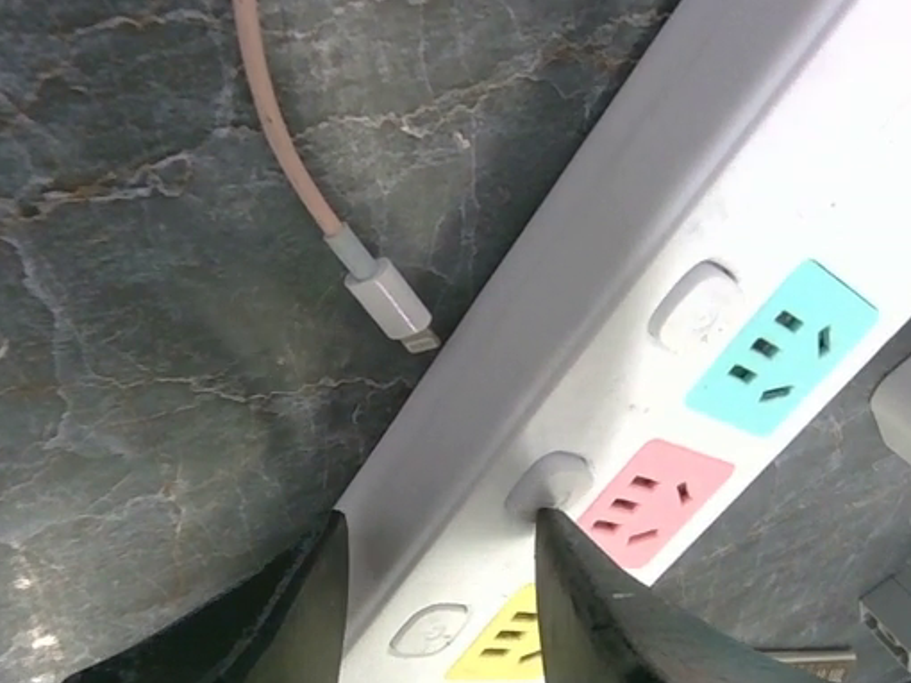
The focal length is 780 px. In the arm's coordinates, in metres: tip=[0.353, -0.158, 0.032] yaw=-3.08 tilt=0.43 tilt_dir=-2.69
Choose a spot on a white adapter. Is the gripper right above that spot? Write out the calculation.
White adapter: at (822, 143)
Where the gripper would land: (437, 524)
Gap right in the picture: about 0.059 m
Gap up in the picture: about 0.068 m
Picture right, in the arm's axes = (cos(yaw), sin(yaw)) = (cos(-3.08), sin(-3.08)) = (-0.998, -0.062)
Picture up, in the arm's axes = (-sin(yaw), cos(yaw)) = (0.062, -0.998)
Move = gap right * picture right + gap up * picture up = 0.059 * (-0.998, -0.062) + 0.068 * (0.062, -0.998) = (-0.055, -0.072) m
Goal = tip + move = (0.353, -0.158) + (-0.055, -0.072) = (0.298, -0.230) m
Length of the move = sqrt((-0.055)^2 + (-0.072)^2) = 0.091 m
Lined up (within 0.02 m)? 0.091 >= 0.02, so no
